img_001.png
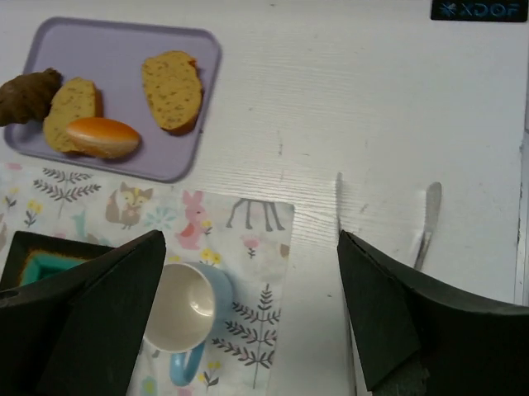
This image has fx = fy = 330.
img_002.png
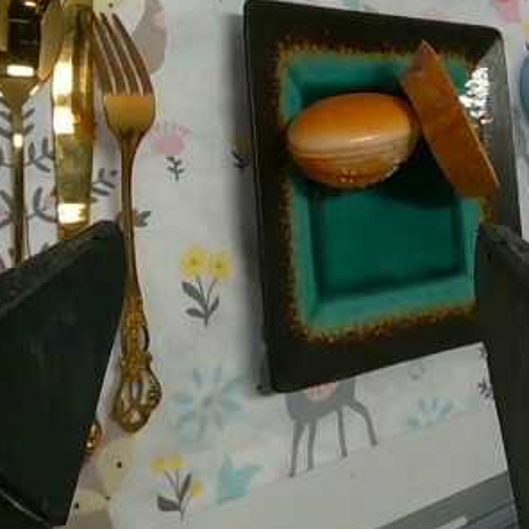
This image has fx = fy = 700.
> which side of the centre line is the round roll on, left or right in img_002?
right
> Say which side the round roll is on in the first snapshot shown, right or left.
left
